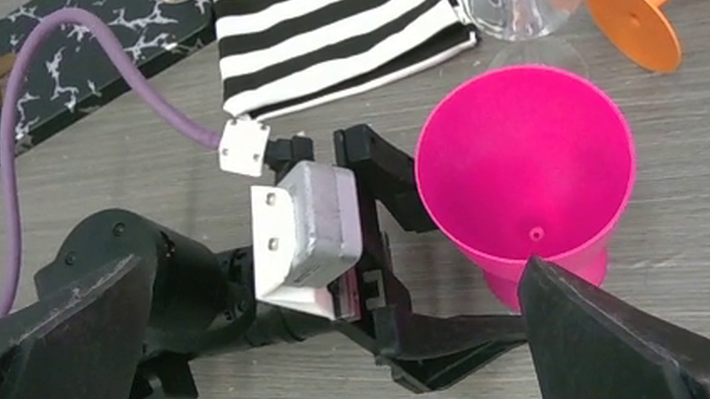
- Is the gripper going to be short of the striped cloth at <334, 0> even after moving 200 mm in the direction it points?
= yes
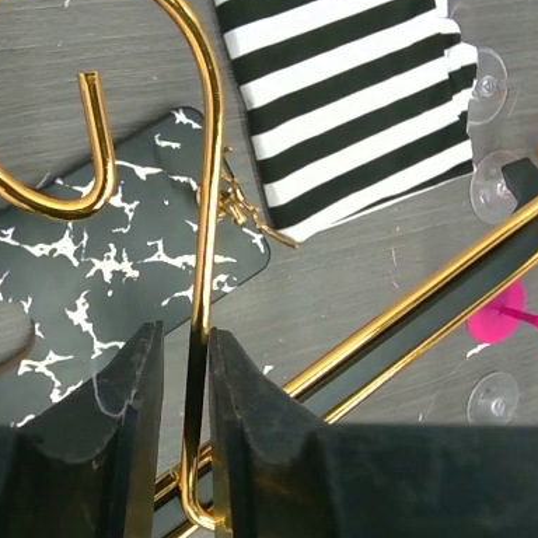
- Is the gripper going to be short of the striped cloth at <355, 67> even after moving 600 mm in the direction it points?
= no
